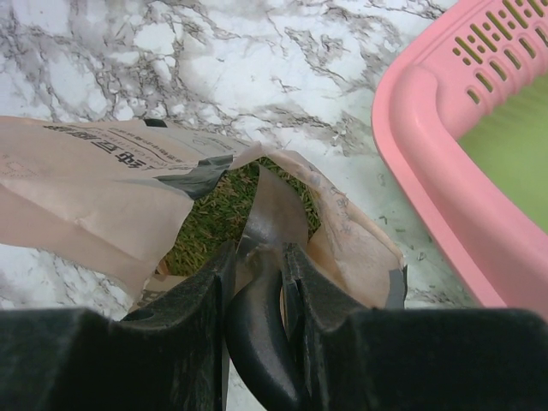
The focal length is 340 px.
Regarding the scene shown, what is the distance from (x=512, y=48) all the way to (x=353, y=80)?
14.1cm

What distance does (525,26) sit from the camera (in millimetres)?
228

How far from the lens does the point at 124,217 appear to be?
0.119m

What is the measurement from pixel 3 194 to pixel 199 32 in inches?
13.51

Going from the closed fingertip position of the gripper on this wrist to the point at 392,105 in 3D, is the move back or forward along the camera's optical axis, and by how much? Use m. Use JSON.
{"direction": "forward", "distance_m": 0.088}

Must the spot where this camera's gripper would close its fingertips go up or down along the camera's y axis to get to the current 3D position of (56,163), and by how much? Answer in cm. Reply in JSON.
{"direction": "up", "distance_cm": 3.4}

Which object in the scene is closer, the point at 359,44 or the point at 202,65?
the point at 359,44

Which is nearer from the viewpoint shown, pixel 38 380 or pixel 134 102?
pixel 38 380

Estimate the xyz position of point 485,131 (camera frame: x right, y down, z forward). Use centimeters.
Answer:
(19.0, -6.9, 30.3)

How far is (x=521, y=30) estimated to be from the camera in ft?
0.746

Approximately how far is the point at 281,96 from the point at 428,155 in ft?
0.606

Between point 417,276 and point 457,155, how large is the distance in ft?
0.445

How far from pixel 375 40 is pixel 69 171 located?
0.323 meters

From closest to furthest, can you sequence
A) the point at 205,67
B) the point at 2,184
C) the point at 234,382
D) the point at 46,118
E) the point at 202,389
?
the point at 202,389 → the point at 2,184 → the point at 234,382 → the point at 205,67 → the point at 46,118

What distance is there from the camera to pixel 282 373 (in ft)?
0.311

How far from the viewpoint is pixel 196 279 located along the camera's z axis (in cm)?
10.2

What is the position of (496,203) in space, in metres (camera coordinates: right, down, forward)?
(0.126, -0.002, 0.191)

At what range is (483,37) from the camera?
230mm

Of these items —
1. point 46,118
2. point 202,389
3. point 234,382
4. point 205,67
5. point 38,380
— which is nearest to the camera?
point 38,380

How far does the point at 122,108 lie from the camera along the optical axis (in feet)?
1.292

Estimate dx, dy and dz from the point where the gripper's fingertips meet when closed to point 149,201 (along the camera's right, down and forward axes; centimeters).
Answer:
(-4.0, -2.0, -2.5)

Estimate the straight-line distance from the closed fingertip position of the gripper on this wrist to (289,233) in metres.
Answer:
0.026

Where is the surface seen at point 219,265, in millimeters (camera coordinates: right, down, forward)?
(-19, 20, 115)

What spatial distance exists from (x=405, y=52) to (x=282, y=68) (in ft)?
0.475

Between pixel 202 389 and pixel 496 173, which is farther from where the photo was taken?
pixel 496 173

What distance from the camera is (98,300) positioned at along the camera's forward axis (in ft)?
1.202

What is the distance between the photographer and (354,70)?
0.341 meters
